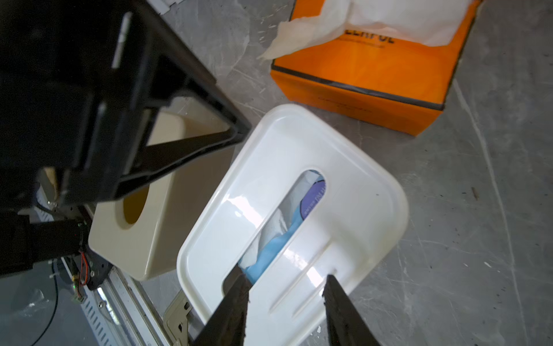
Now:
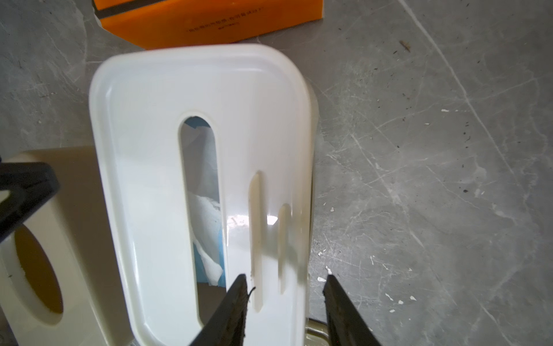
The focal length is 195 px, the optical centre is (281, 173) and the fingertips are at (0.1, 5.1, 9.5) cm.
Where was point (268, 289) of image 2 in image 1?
[286, 305]
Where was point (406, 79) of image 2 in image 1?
[464, 219]
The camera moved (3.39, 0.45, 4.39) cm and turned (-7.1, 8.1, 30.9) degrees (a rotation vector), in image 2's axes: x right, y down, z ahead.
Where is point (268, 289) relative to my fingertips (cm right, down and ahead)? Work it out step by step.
Match in image 1: (286, 305)
Lens distortion: small, but non-square pixels can throw off triangulation
Depth by eye ≈ 12.6 cm
Right of the camera ≈ -0.9 cm
Down from the camera ≈ 7.0 cm
From the fingertips = (right, down, depth) − fingertips = (-0.9, 7.0, 12.6) − (0.1, 5.1, 9.5) = (-1.0, 1.9, 3.1) cm
Between the fingers? no
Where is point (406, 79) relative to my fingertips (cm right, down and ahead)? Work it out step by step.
Match in image 1: (464, 219)
Lens distortion: small, but non-square pixels can throw off triangulation
Depth by eye ≈ 17.8 cm
Right of the camera ≈ 11.4 cm
Down from the camera ≈ -8.0 cm
From the fingertips = (right, down, depth) − fingertips = (11.4, -8.0, 17.8) − (0.1, 5.1, 9.5) = (11.3, -13.1, 8.3) cm
Between the fingers? no
